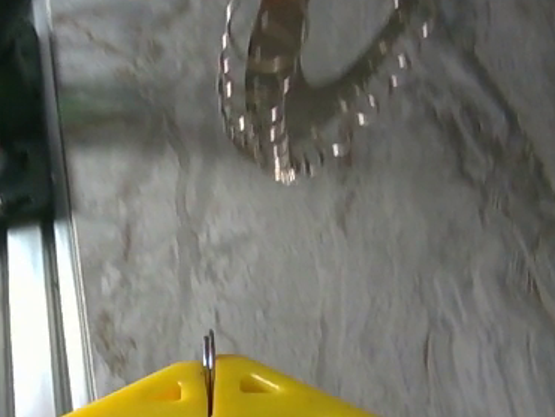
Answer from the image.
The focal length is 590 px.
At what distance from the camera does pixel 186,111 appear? Approx. 16.8 inches
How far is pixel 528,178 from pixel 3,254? Approx. 13.7 inches
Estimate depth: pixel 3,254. Approx. 13.8 inches
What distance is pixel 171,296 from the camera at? Approx. 13.5 inches
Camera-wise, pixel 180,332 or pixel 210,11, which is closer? Pixel 180,332
